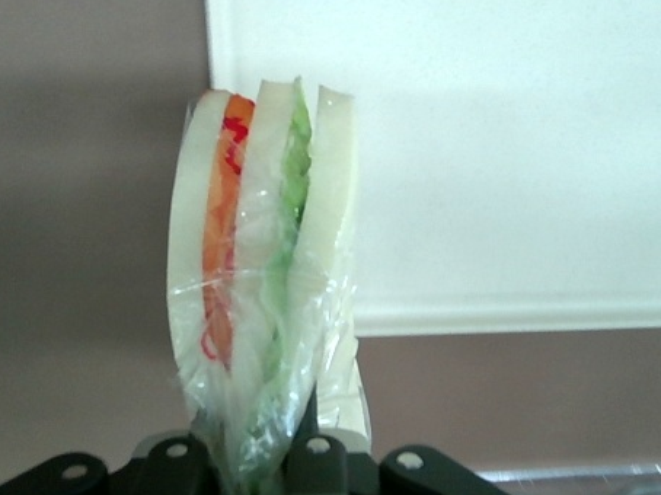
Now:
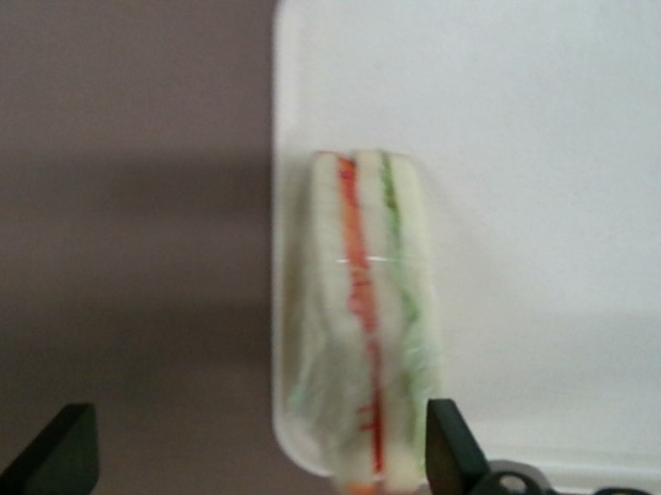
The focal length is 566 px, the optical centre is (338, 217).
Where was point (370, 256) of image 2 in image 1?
moved
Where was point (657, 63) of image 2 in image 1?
out of view
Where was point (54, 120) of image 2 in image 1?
out of view
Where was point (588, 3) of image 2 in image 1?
out of view
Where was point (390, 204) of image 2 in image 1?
moved
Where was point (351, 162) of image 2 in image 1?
moved
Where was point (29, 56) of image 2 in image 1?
out of view
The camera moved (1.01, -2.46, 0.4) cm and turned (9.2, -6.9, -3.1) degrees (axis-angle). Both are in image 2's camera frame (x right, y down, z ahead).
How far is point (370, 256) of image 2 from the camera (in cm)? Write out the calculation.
Match in image 1: it moved, so can't triangulate
Estimated depth ≈ 22.9 cm
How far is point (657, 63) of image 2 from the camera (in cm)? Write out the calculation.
Match in image 1: out of view, so can't triangulate
Estimated depth ≈ 26.4 cm
